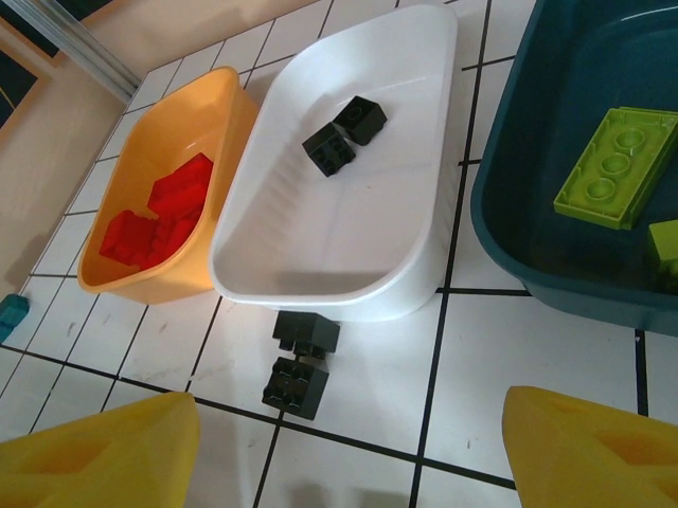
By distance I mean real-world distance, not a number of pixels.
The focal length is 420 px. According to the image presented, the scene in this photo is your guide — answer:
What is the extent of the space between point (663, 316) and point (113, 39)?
33.02 inches

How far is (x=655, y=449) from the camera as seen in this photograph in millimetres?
68

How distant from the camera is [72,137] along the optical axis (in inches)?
27.88

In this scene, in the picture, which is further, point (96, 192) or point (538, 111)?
point (96, 192)

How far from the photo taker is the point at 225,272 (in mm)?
289

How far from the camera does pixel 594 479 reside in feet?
0.199

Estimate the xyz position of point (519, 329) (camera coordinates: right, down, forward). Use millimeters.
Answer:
(100, 39, 231)

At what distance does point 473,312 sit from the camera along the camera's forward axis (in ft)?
0.814

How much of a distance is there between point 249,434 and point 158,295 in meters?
0.155

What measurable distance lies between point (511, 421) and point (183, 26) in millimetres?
730

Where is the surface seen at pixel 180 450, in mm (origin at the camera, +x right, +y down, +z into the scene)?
(-32, 39, 84)

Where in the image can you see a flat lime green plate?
(614, 169)

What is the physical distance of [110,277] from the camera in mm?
395

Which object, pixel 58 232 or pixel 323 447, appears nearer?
pixel 323 447

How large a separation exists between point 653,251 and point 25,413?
0.557 meters

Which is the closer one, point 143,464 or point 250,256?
point 143,464

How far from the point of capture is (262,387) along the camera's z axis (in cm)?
29.9

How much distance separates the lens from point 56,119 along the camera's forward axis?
68.7 cm
